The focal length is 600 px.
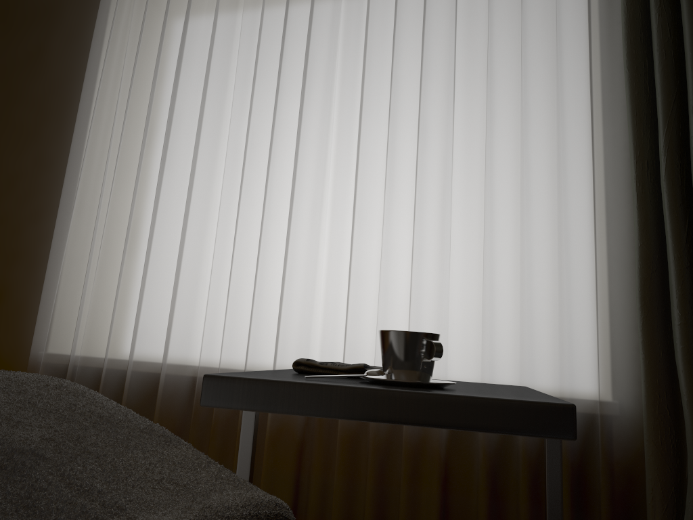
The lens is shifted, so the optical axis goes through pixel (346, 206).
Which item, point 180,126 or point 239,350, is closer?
point 239,350

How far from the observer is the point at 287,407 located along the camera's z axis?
0.81m

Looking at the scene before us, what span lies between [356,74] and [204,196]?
2.36ft

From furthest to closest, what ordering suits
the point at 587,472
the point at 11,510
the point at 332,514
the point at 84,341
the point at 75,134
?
1. the point at 75,134
2. the point at 84,341
3. the point at 332,514
4. the point at 587,472
5. the point at 11,510

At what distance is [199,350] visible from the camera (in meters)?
2.12

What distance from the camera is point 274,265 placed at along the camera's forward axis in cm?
209

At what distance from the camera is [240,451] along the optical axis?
1.06 m

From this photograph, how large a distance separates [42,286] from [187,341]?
0.73m

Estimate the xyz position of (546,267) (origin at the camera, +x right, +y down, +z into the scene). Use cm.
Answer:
(61, 18, 181)

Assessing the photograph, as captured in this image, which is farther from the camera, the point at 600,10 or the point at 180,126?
the point at 180,126

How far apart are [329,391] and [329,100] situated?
1496 mm

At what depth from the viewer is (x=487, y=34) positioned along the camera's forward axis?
204cm

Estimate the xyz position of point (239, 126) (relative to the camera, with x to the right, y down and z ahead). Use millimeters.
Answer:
(-404, -300, 2263)

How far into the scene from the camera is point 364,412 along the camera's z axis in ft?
2.59

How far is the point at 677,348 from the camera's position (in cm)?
148

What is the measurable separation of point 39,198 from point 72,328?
65cm

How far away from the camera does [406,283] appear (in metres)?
1.94

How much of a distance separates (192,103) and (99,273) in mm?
745

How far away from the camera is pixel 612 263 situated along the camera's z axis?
1725 millimetres

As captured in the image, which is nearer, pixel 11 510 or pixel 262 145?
pixel 11 510

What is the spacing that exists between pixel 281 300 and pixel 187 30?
47.5 inches

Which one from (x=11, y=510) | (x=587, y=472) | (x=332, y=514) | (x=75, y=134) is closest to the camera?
(x=11, y=510)

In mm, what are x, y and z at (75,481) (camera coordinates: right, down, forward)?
(-213, 215, 469)
